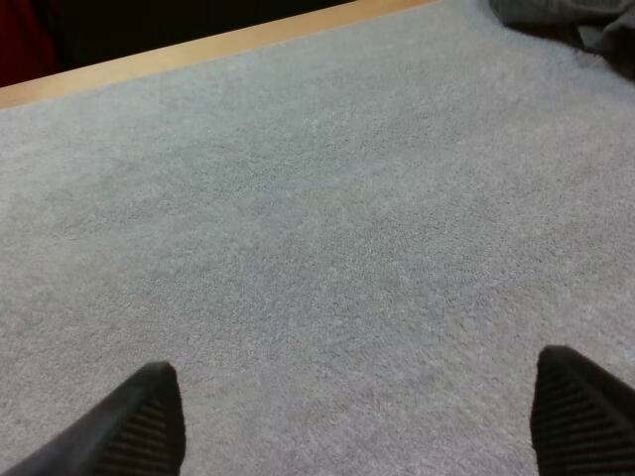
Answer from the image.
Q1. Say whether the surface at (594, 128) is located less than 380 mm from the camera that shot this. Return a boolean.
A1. False

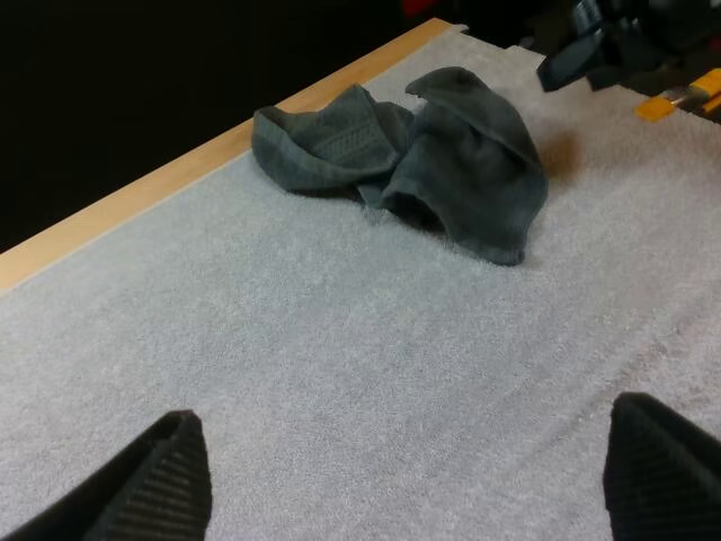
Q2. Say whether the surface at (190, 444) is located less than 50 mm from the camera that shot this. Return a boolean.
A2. False

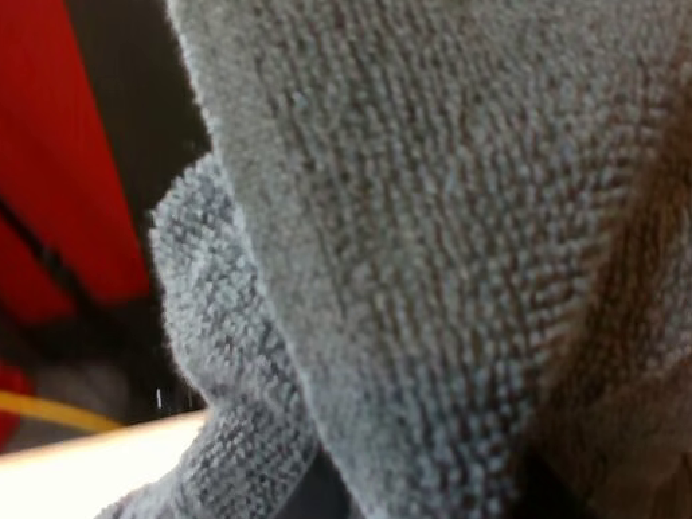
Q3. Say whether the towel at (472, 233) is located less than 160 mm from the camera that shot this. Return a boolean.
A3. True

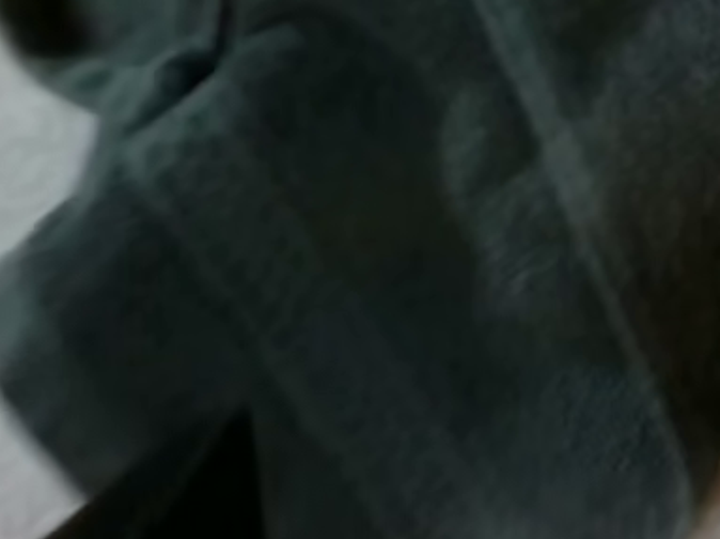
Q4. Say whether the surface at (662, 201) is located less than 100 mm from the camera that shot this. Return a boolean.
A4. False

